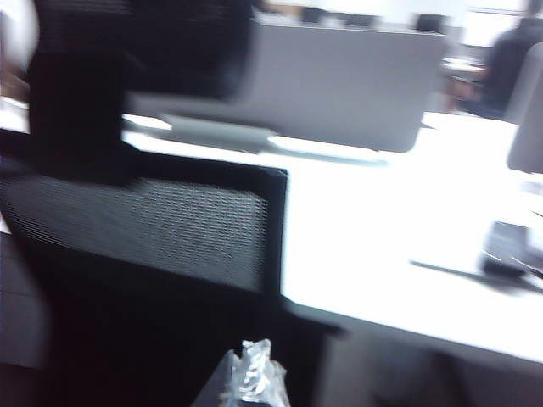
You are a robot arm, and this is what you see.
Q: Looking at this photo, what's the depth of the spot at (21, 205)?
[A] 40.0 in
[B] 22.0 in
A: B
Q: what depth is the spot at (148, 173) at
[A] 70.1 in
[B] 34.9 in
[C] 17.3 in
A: C
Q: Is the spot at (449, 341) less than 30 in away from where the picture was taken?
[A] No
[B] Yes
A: B
